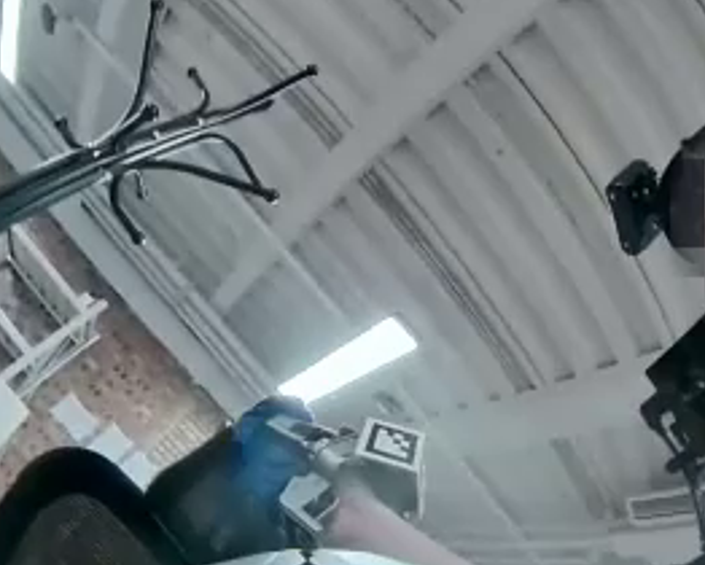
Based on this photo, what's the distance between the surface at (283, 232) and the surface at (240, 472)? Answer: 6.5 ft
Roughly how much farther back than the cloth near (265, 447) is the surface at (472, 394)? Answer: 6.9 ft
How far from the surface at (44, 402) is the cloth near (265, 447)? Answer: 8.9 ft
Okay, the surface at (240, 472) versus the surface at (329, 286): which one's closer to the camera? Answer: the surface at (240, 472)
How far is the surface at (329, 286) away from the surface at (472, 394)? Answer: 3.8 ft
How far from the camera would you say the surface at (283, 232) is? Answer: 7.5 ft
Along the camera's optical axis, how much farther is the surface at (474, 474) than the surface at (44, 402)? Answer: 1.7 ft
